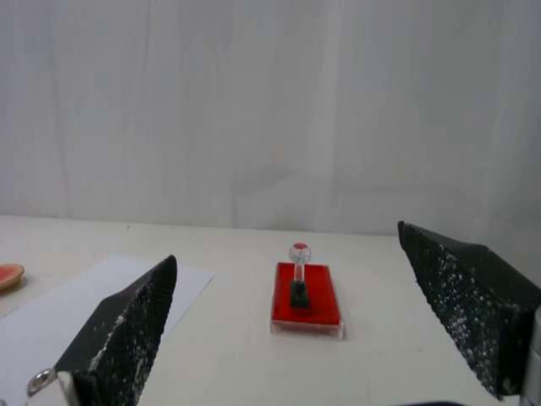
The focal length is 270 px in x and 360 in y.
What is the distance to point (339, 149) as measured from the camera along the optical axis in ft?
1.839

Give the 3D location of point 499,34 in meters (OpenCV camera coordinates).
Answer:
(0.418, -0.235, 0.495)

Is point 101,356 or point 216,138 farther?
point 216,138

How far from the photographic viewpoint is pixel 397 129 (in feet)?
1.777

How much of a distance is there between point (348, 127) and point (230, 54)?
0.846 feet

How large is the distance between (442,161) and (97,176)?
74.5cm

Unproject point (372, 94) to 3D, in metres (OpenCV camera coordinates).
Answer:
(0.198, -0.162, 0.533)

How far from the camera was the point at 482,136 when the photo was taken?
0.528 m

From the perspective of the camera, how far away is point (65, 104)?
58.1cm

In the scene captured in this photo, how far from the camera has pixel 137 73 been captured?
1.822ft

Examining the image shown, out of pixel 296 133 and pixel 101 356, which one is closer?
pixel 101 356

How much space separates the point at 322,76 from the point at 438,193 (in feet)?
0.971

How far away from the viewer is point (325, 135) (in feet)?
1.829

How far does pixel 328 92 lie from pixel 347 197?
16.7cm

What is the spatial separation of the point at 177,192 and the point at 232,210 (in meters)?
0.128

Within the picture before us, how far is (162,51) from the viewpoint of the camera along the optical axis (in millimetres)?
542

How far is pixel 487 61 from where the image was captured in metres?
0.505

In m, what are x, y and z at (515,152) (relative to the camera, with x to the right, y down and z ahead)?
(0.473, -0.076, 0.523)

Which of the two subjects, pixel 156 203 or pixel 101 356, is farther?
pixel 156 203

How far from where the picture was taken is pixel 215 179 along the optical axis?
1.972 ft

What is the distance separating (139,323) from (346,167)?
0.528 meters
